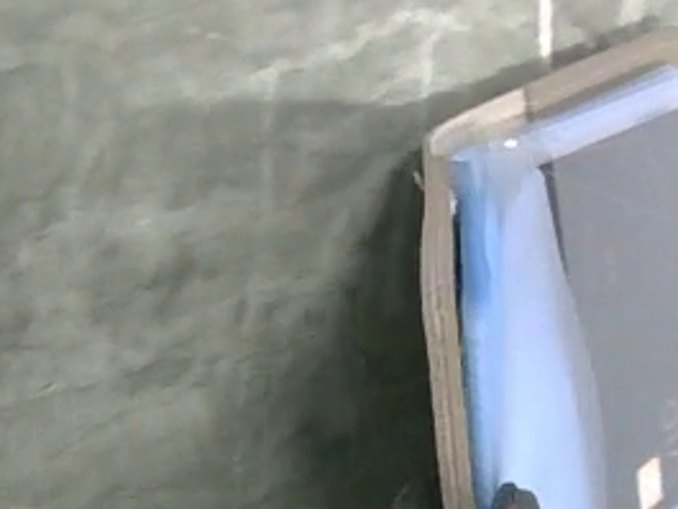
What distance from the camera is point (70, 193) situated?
5.97 inches

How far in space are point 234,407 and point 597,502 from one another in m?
0.076

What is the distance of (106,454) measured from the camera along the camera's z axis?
0.155 m

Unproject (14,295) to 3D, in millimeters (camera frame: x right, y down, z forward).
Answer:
(-40, 6, 147)

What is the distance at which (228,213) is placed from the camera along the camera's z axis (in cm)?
16.8

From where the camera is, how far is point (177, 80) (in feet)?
0.530

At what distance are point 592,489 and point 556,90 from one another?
0.077 m

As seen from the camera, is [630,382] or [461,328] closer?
[461,328]

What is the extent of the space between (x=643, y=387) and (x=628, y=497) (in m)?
0.023

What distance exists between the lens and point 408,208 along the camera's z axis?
0.191m

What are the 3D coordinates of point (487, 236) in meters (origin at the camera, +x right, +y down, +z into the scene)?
(0.020, -0.002, 0.148)

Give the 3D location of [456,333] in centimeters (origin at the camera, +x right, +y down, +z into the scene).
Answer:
(1.5, 1.0, 13.7)

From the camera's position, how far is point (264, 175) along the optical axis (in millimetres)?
172

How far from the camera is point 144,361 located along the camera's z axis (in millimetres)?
159

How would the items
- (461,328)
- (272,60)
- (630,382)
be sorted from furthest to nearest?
1. (630,382)
2. (272,60)
3. (461,328)

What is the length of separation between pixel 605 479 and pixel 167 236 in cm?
9.9

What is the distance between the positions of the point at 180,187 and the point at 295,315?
28mm

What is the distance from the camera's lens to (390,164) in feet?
0.618

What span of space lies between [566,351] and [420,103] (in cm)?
5.0

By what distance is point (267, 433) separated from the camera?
0.173m

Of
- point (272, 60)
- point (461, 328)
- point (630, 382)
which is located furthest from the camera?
point (630, 382)

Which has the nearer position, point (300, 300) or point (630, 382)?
point (300, 300)
